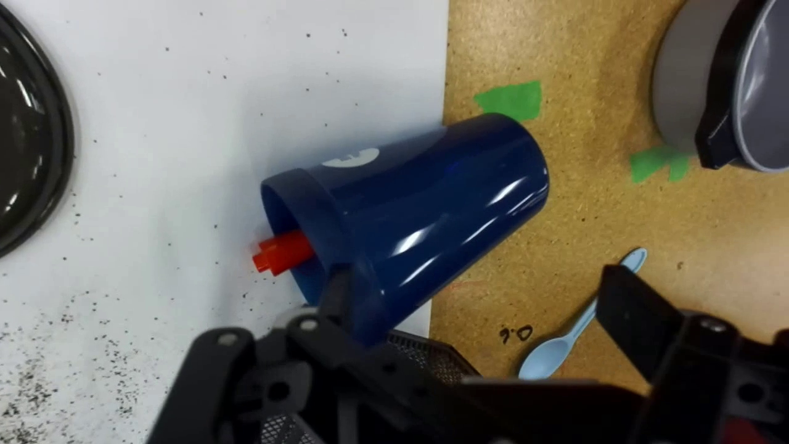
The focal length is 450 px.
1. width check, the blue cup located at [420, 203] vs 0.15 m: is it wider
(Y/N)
N
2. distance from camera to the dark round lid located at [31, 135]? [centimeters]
16.6 cm
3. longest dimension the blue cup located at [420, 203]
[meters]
0.126 m
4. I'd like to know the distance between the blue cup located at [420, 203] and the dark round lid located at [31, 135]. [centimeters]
14.6 cm
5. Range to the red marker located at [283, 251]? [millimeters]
199 mm
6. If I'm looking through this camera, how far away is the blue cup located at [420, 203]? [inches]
7.0 in
